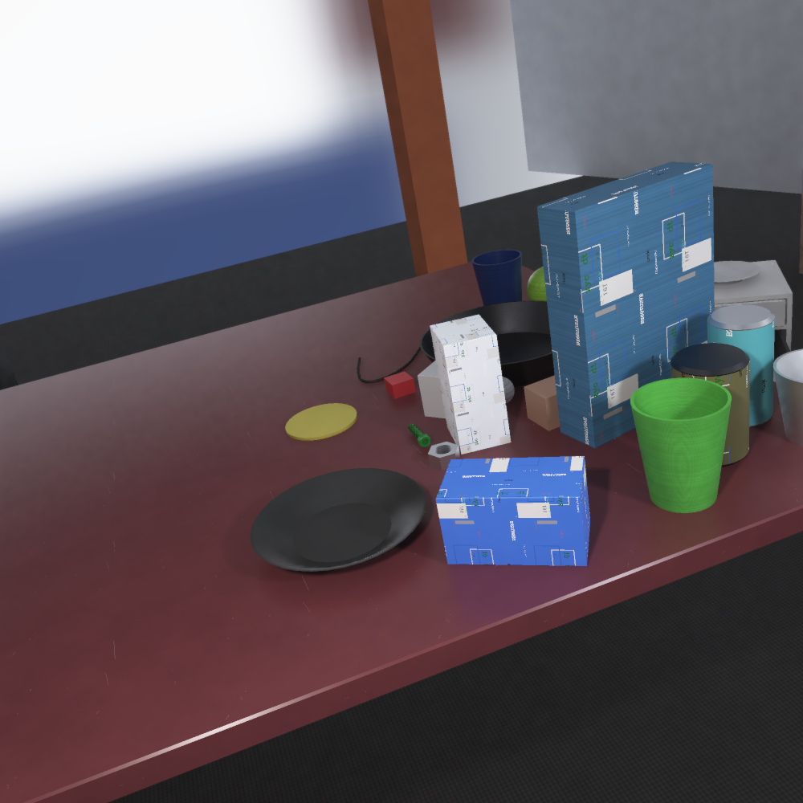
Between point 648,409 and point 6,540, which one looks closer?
point 648,409

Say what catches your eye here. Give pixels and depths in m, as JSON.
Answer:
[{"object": "block", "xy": [400, 385], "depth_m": 1.101}, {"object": "box", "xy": [625, 289], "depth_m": 0.847}]

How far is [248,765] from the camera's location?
1.54 metres

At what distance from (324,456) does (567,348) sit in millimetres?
324

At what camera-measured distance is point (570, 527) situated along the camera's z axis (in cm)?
70.1

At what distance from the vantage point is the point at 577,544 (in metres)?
0.71

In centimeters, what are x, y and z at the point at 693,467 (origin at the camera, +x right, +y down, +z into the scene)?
(26.5, 6.0, 73.1)

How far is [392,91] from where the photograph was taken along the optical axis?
2399mm

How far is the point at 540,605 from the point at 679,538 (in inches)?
5.91

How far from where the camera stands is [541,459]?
0.75m

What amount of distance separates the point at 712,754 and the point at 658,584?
2.835 feet

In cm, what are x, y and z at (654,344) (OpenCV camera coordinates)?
(28.0, -6.3, 89.4)

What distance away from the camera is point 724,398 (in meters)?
0.74

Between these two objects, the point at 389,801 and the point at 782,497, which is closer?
the point at 782,497

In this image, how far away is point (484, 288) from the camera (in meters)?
1.26

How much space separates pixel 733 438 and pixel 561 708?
0.92 meters

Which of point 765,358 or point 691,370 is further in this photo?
point 765,358

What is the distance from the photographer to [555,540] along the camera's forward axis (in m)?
0.71
